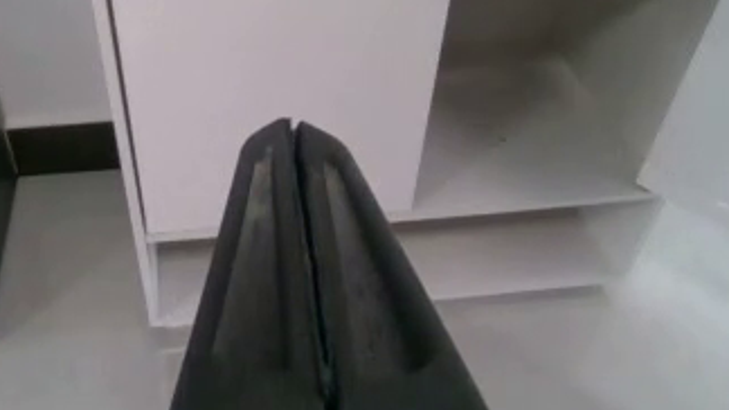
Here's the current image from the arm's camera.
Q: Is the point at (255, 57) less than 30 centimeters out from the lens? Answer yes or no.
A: No.
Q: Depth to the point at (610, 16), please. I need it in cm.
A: It's roughly 72.0 centimeters from the lens.
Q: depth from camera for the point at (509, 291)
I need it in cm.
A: 73.6 centimeters from the camera.
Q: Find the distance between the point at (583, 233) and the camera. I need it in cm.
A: 77.7 centimeters.
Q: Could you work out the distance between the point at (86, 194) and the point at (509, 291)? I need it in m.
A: Close to 0.463 meters.
